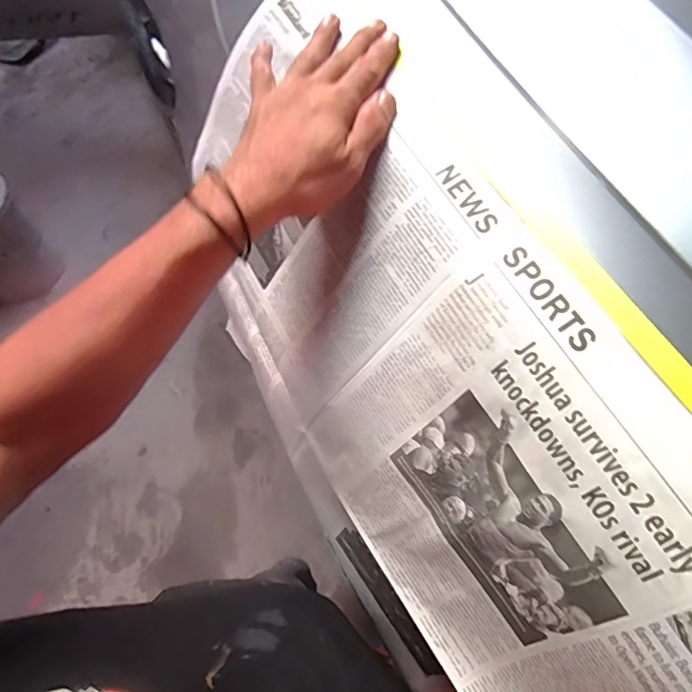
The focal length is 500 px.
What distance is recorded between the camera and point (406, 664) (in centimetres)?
47.1

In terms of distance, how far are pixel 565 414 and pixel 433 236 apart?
156 mm

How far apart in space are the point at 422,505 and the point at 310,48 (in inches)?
14.60

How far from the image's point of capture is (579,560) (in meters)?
0.301

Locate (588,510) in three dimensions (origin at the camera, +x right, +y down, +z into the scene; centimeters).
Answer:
(15.3, 10.4, 29.4)

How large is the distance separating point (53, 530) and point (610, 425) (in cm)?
155.4

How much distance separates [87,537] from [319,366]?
131.7cm

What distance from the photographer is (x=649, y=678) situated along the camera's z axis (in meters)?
0.280

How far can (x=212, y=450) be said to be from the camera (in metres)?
1.567

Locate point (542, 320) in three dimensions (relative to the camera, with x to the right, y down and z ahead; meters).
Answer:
(0.130, -0.017, 0.316)

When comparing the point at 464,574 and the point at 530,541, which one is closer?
the point at 530,541

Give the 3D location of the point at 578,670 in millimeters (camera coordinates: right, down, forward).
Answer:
(161, 226, 319)

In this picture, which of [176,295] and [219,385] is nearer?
[176,295]

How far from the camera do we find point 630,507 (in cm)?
27.8

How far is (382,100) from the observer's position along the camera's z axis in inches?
15.18

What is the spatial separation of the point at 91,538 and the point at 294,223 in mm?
1354

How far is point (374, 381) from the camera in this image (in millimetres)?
406

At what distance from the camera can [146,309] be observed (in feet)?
1.146

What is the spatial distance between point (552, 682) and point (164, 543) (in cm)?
134.5

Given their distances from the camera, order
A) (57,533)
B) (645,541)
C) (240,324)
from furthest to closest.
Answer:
(57,533)
(240,324)
(645,541)

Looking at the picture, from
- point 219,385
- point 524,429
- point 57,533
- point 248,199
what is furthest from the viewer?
point 219,385

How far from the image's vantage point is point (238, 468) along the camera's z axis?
5.002 ft

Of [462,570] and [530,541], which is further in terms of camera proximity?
[462,570]
